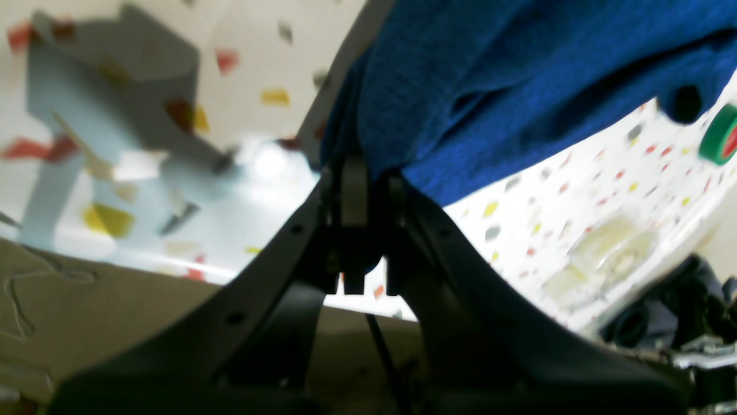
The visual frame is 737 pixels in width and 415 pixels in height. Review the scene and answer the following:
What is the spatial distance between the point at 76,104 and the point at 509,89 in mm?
148

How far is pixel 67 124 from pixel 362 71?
90 mm

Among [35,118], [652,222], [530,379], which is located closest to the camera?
[530,379]

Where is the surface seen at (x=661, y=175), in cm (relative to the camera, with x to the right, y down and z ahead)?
(23.6, -2.6, 25.3)

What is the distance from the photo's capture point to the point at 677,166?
0.839 feet

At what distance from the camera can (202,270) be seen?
0.125m

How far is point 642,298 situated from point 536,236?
1.198 feet

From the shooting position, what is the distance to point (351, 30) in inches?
4.22

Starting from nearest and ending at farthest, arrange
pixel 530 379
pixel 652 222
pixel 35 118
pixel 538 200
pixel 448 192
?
pixel 530 379 < pixel 35 118 < pixel 448 192 < pixel 538 200 < pixel 652 222

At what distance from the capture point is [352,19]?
4.16 inches

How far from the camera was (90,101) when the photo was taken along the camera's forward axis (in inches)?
3.58

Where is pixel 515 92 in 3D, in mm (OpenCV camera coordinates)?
(60, -47, 129)

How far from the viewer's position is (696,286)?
0.453m

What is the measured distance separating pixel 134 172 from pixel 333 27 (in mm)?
82

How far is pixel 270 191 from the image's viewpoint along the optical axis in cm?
12.9

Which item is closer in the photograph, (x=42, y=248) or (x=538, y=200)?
(x=42, y=248)

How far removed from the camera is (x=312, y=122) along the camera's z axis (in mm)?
120

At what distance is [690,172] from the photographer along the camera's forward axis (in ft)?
0.883

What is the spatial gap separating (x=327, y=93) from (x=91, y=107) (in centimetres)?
7.1

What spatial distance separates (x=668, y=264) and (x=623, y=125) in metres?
0.335

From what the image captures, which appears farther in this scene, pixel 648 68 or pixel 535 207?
pixel 535 207

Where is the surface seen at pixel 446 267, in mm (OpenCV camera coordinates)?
(17, 13, 71)

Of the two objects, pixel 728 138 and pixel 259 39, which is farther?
pixel 728 138
